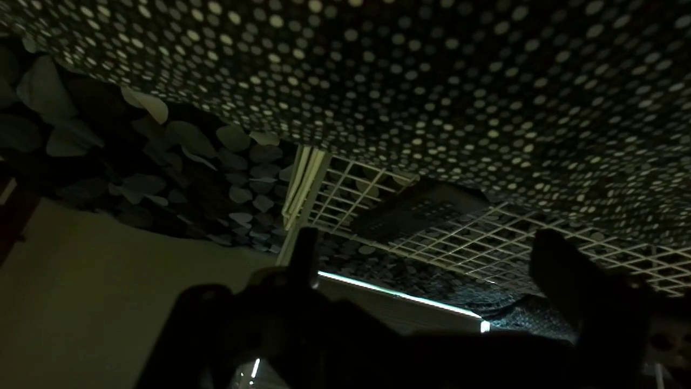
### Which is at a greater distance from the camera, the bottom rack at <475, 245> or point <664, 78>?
the bottom rack at <475, 245>

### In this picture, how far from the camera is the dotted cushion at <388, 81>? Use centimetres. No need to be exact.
15 cm

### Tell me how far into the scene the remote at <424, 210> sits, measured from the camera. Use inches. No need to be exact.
13 in

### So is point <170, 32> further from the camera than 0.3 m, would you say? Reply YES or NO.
NO

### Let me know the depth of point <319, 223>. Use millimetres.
454 mm

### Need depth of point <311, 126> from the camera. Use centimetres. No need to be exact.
20 cm

